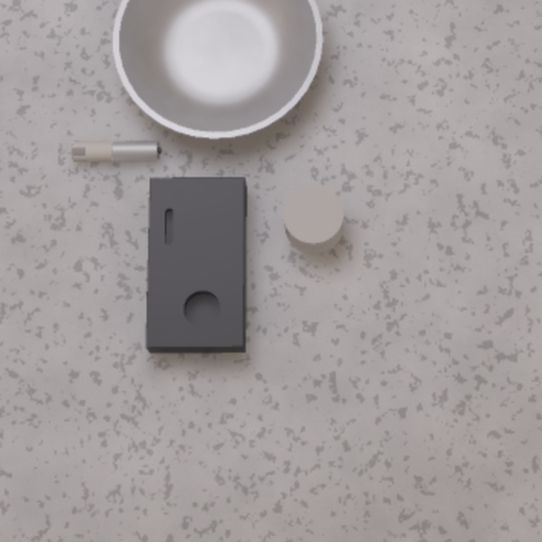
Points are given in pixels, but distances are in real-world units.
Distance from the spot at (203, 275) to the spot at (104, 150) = 3 in
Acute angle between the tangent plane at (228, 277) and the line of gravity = 90°
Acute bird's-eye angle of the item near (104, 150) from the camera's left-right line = 0°
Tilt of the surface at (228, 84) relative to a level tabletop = 0°
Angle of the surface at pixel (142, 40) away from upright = 48°
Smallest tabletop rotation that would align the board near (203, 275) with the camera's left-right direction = 90°
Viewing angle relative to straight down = 12°
